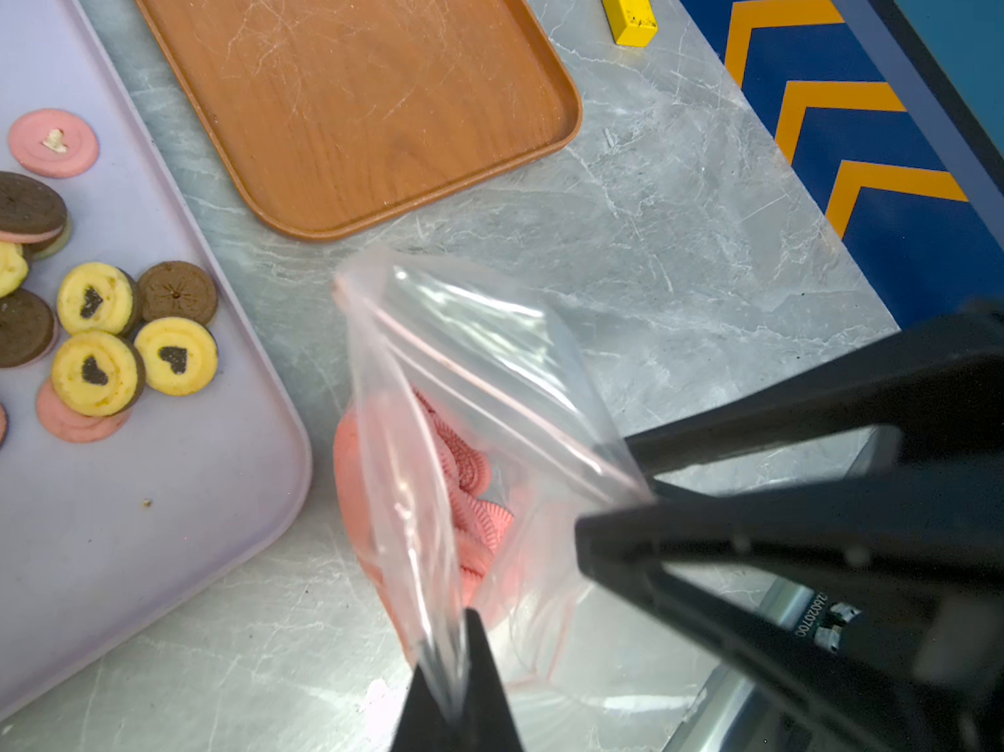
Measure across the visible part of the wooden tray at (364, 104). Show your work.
True size ≈ 22.1 cm
Edges: (201, 120), (580, 120)
Size in the image = 580 - 201 = 379 px
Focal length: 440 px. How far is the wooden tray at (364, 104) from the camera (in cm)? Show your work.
Distance from the camera = focal length * true size / size in the image = 440 * 22.1 / 379 = 25.7 cm
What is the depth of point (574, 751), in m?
0.21
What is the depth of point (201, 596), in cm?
17.8
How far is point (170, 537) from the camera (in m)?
0.18
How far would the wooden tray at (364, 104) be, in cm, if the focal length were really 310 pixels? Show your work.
Distance from the camera = focal length * true size / size in the image = 310 * 22.1 / 379 = 18.1 cm
